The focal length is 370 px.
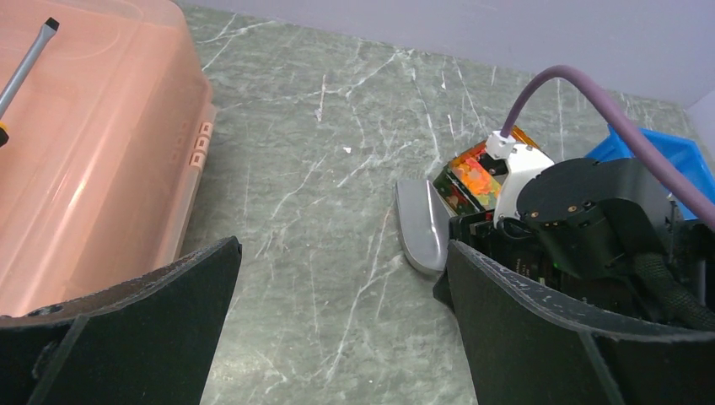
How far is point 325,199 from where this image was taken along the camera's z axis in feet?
1.636

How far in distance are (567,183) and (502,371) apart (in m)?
0.164

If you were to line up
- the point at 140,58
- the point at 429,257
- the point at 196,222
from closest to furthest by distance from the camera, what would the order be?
1. the point at 140,58
2. the point at 196,222
3. the point at 429,257

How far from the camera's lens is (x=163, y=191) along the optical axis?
1.024ft

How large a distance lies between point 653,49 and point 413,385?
791 mm

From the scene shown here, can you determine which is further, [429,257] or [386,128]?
[386,128]

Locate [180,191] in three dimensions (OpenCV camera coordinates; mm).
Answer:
(-164, -12, 338)

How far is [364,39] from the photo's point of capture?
68.7 centimetres

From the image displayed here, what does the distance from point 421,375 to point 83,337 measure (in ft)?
1.339

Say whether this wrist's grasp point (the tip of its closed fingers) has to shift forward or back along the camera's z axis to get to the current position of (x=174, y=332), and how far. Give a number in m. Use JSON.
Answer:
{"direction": "back", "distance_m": 0.052}

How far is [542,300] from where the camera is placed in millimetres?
85

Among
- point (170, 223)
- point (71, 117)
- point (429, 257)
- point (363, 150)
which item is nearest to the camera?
point (71, 117)

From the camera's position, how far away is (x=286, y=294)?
0.426m

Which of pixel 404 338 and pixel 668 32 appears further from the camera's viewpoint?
pixel 668 32

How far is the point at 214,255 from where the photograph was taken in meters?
0.123

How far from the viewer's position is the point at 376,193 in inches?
20.54

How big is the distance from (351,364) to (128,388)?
1.166 feet

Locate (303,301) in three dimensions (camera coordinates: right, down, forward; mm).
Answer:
(-62, 113, 426)

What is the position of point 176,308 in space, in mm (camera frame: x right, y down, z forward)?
(-49, 28, 98)

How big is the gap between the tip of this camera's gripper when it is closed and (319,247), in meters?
0.319

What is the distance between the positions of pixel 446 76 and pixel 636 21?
1.173 feet

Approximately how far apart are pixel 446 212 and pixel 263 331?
0.292m

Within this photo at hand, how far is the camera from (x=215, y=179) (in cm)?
47.7

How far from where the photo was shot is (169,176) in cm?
32.2

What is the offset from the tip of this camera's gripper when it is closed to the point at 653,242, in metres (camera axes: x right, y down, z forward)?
(0.164, 0.003, 0.042)

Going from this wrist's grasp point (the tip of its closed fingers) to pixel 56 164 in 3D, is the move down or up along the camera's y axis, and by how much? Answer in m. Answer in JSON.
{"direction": "up", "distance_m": 0.043}
